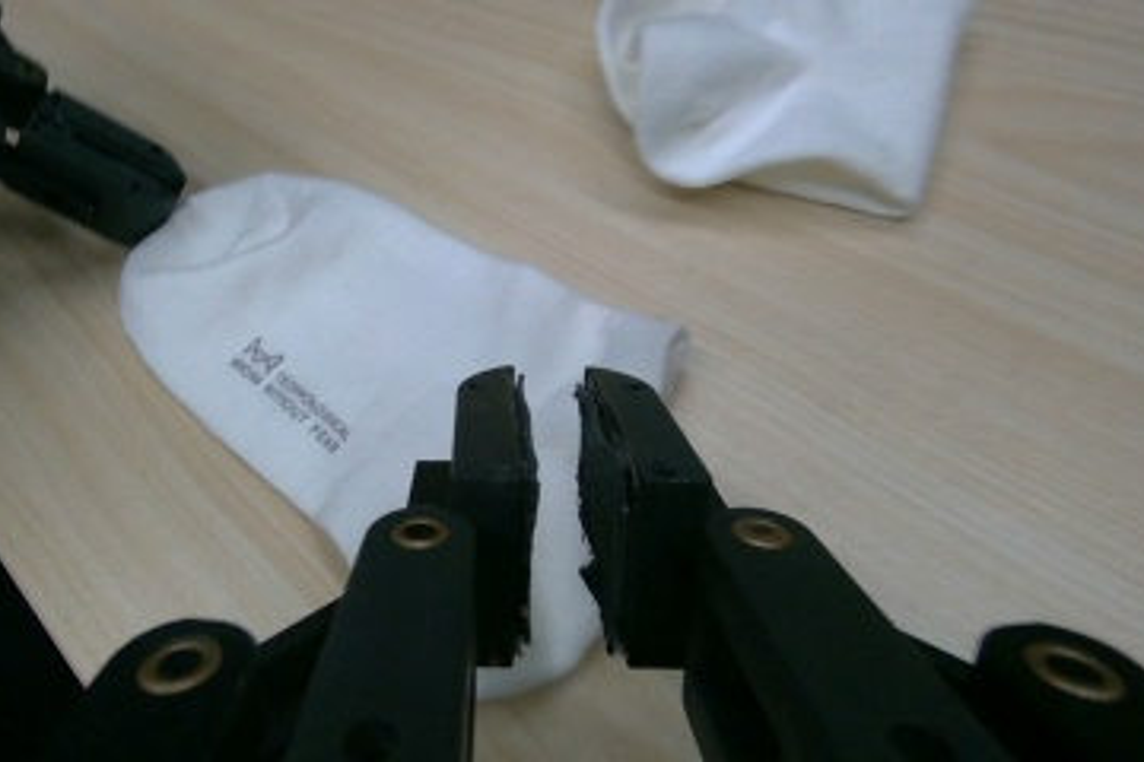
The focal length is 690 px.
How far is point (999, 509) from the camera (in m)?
0.14
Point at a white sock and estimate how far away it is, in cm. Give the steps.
Position in the image: (319, 312)
Endpoints: (303, 510), (538, 270)
Size in pixels = sqrt((538 - 303)**2 + (510 - 270)**2) = 336 px
Real size ~ 8.5 cm
Distance from the camera = focal length * real size / size in pixels = 690 * 8.5 / 336 = 17.5 cm
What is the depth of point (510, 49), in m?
0.24
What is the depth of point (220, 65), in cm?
26.7
